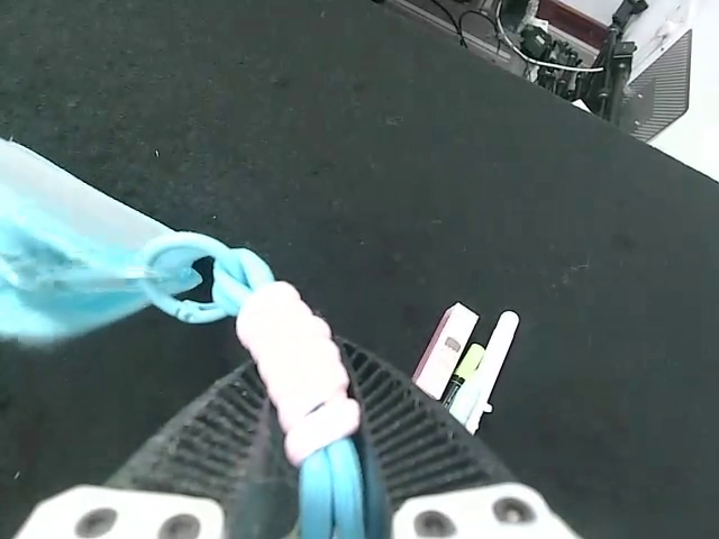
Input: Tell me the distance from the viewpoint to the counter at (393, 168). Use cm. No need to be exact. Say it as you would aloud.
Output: Thirty-five centimetres
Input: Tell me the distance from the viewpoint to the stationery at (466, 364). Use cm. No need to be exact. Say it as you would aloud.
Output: Thirty centimetres
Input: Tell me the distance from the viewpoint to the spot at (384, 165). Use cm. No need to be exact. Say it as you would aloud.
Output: Thirty-five centimetres
